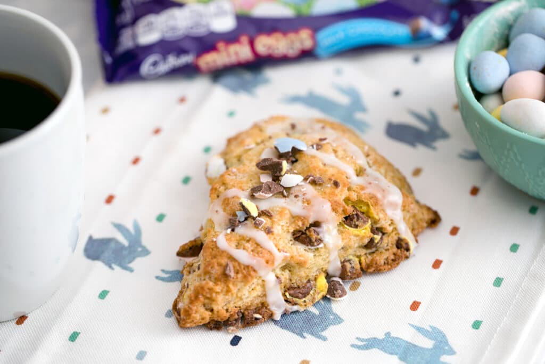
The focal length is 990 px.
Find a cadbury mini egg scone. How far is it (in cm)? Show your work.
Location: (294, 223)
Opposite edges: (172, 306), (392, 166)
Size in the image = √((392 - 172)² + (306 - 166)²) = 261 px
True size ≈ 10.5 cm
Distance = focal length · true size / size in the image = 990 · 10.5 / 261 = 39.8 cm
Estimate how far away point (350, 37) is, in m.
0.498
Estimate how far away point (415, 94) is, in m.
0.484
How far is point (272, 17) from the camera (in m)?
0.495
